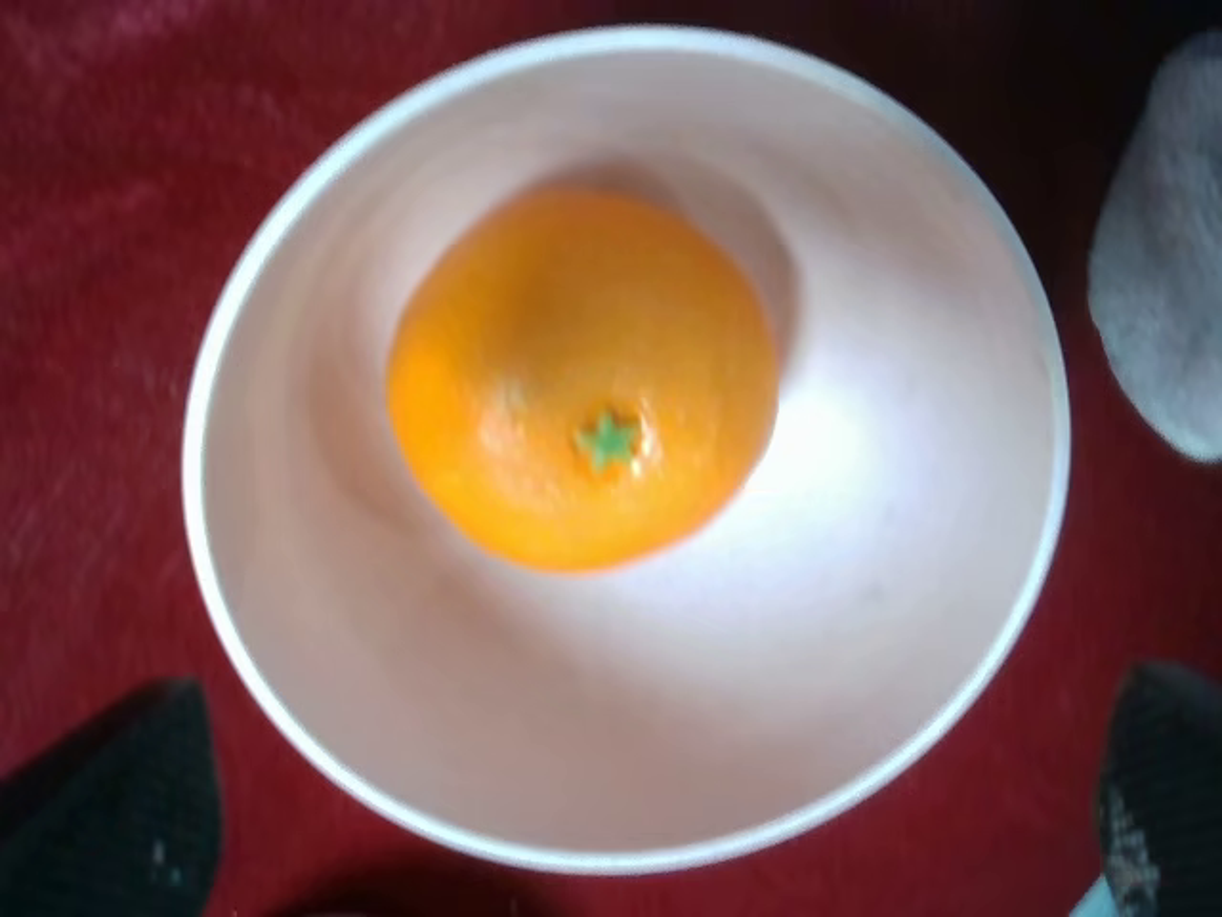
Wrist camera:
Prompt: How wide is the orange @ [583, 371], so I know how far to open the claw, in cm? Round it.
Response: 7 centimeters

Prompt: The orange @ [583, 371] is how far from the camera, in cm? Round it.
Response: 20 centimeters

